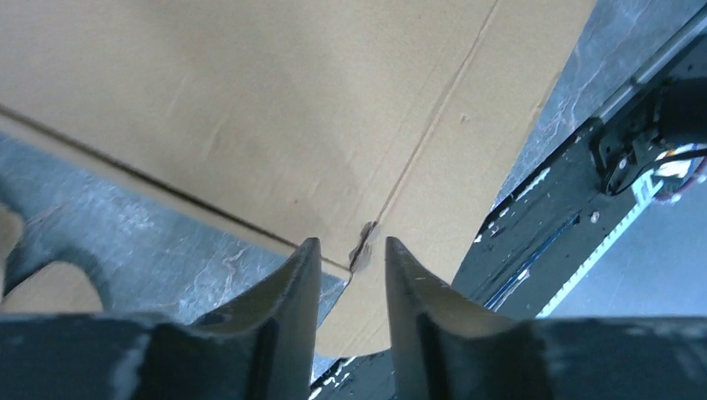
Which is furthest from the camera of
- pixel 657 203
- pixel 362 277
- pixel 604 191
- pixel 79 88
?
pixel 657 203

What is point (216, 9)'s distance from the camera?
0.146 meters

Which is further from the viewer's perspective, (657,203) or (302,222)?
(657,203)

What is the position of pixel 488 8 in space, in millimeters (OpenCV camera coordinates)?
(73, -103, 197)

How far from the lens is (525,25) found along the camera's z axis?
0.207m

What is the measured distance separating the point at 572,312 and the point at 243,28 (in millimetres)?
389

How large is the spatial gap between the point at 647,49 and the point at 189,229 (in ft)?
1.432

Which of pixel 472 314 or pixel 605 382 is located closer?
pixel 605 382

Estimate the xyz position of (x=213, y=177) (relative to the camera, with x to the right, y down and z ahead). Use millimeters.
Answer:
(-60, -10, 157)

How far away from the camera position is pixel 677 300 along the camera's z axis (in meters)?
0.446

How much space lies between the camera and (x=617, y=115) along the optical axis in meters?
0.343

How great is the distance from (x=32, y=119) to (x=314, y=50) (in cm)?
10.8

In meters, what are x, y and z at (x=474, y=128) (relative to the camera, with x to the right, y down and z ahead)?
(0.068, -0.040, 0.205)

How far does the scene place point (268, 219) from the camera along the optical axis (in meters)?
0.171

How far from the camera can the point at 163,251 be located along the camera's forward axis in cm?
21.0

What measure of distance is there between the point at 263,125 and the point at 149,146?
0.150 ft

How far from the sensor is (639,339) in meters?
0.032

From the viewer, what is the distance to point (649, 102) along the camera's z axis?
1.154 ft

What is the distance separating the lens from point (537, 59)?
0.213m

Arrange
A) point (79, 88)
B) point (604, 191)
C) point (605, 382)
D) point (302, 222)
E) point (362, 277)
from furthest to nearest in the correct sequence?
point (604, 191)
point (362, 277)
point (302, 222)
point (79, 88)
point (605, 382)

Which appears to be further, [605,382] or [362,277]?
[362,277]

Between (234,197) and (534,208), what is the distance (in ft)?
0.877
